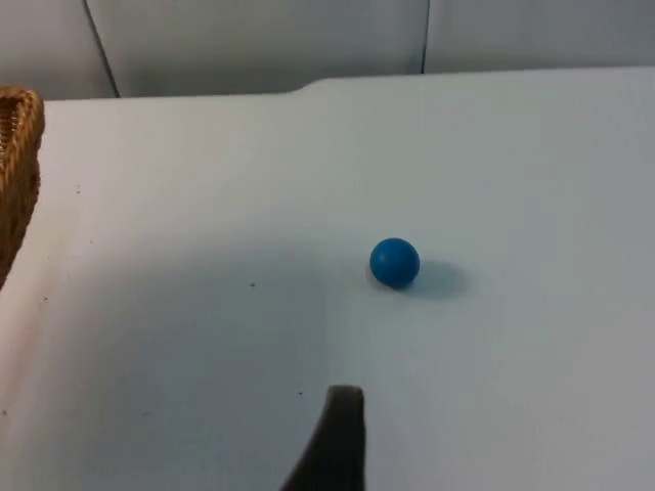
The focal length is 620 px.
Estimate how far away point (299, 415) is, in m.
0.484
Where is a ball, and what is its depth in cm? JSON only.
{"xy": [395, 262], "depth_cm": 53.3}
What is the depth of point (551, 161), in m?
0.663
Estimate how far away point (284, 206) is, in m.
0.640
